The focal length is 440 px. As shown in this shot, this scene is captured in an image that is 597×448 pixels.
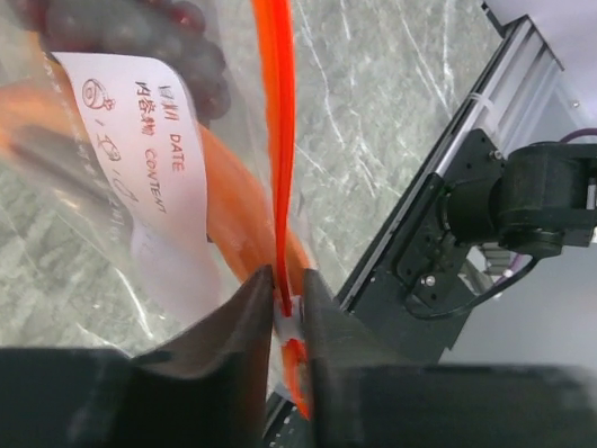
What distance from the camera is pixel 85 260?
0.964 ft

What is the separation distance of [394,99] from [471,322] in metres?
0.246

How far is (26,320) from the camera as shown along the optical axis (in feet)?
0.904

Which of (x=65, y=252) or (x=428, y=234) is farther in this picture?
(x=428, y=234)

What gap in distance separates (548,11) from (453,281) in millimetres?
364

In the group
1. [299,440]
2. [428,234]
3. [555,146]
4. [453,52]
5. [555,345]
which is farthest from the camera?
[555,345]

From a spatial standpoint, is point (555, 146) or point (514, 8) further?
point (514, 8)

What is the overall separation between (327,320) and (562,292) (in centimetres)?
56.2

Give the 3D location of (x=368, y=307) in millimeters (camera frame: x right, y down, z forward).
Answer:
(64, 76, 399)

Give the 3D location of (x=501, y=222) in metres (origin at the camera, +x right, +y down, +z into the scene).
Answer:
(0.166, -0.001, 0.356)

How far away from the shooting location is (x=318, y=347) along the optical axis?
81 mm

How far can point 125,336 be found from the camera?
30.2 cm

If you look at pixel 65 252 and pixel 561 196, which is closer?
pixel 65 252

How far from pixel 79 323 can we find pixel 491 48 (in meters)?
0.515

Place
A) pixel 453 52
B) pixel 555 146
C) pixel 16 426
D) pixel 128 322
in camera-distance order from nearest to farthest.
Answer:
pixel 16 426 < pixel 128 322 < pixel 555 146 < pixel 453 52

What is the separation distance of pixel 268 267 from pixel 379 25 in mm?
367

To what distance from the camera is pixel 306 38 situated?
0.390 m

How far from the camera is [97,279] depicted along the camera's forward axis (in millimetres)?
296

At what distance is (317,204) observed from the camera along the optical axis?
383 millimetres

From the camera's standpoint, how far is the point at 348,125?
0.405 m

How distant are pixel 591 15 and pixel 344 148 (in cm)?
36.7

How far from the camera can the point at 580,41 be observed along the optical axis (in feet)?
1.761

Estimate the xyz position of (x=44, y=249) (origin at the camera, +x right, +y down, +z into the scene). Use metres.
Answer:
(-0.162, 0.016, 0.283)
